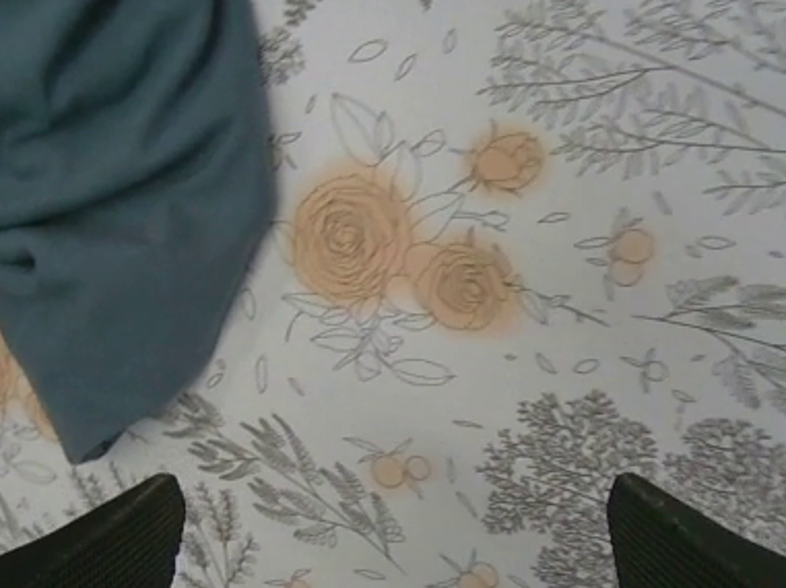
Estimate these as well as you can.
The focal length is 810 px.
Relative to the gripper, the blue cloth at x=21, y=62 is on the left.
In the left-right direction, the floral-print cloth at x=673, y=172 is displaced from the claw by 7.7 cm to the right.
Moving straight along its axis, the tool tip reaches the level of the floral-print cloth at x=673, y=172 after 10.9 cm.
